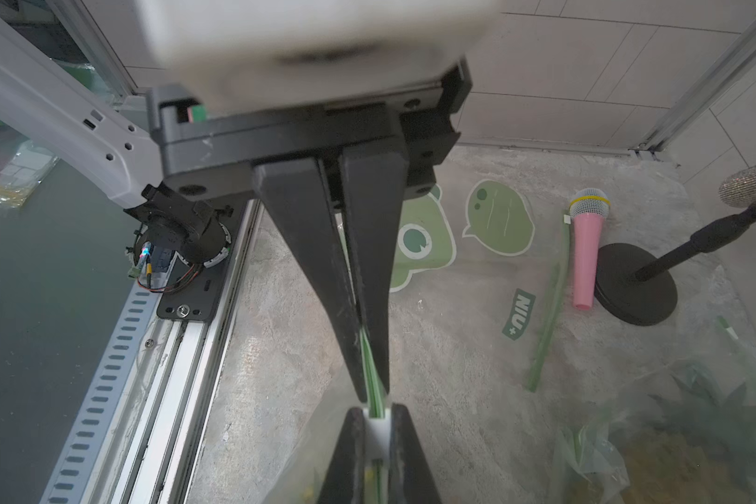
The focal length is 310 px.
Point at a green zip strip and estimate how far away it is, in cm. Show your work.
Position in the image: (560, 270)
Endpoints: (532, 392), (569, 225)
Apparent size = √((569 − 532)² + (392 − 225)²) = 171 px
Real size ≈ 24.2 cm
Depth = focal length × real size / apparent size = 310 × 24.2 / 171 = 43.9 cm
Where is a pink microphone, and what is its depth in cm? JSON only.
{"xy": [588, 210], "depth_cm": 46.7}
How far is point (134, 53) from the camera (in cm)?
56.6
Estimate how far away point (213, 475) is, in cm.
33.9
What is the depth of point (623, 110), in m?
0.590
